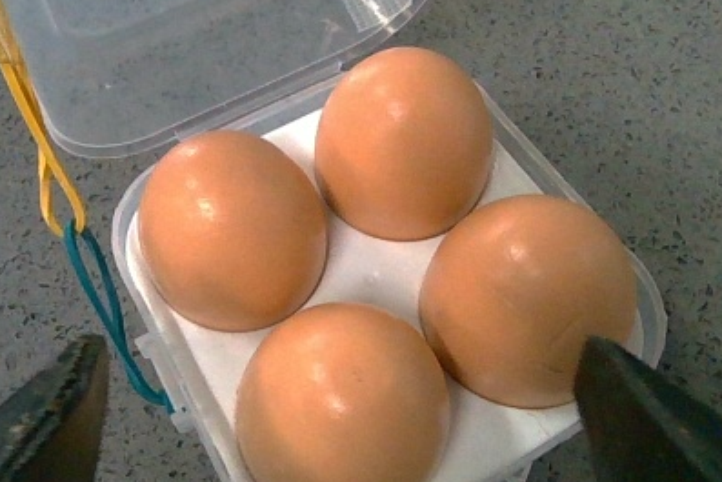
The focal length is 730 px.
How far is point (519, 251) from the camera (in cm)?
13.8
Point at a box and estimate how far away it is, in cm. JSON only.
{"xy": [490, 470], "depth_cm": 14.2}
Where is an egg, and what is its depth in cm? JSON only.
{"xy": [342, 415], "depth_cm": 12.7}
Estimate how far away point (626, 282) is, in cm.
14.0
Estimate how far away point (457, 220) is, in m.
0.169
